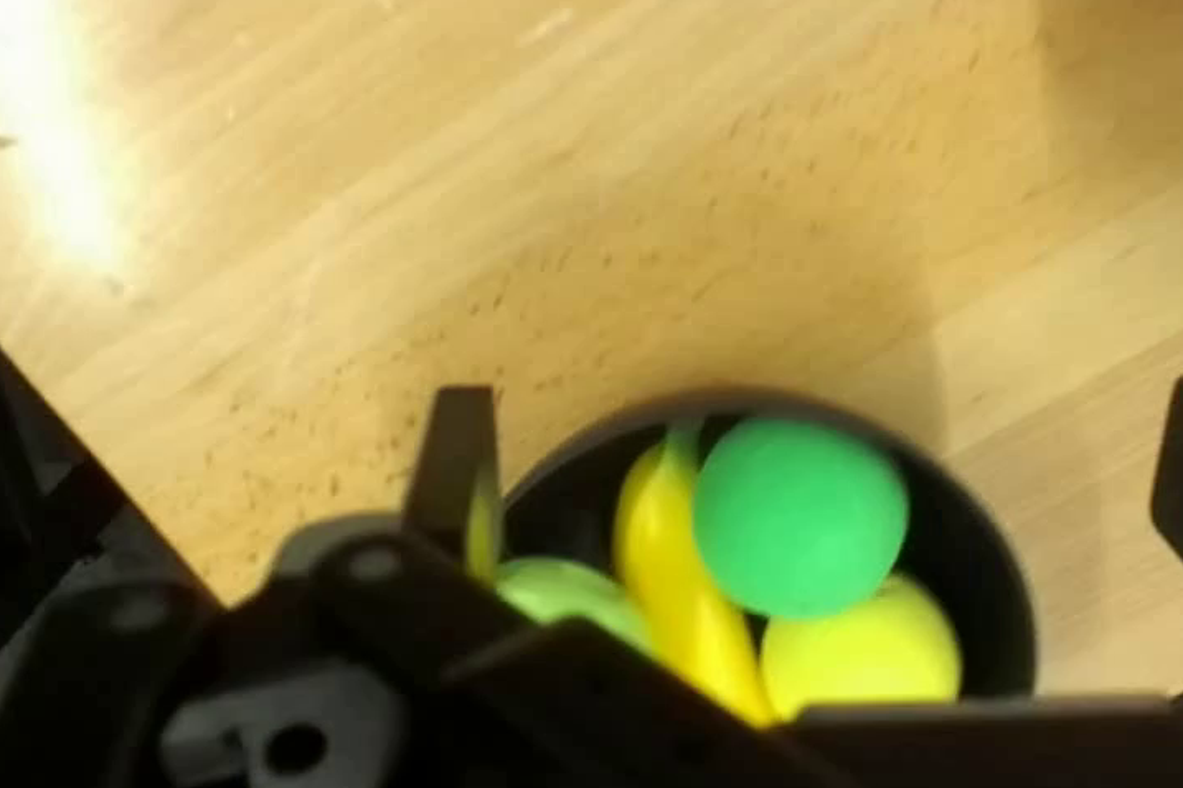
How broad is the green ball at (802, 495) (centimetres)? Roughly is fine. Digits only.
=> 6
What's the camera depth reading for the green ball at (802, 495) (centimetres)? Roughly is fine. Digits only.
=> 31
